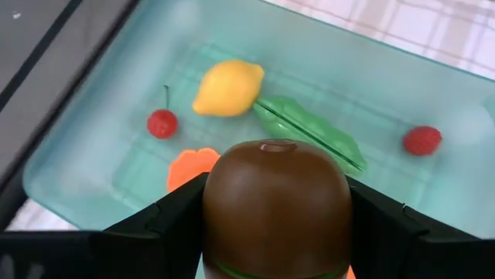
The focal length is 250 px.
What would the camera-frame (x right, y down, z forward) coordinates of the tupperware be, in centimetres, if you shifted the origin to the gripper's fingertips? (-15.1, 0.4, 11.3)
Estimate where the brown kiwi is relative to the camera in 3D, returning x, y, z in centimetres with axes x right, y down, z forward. (0.7, 1.7, 6.8)
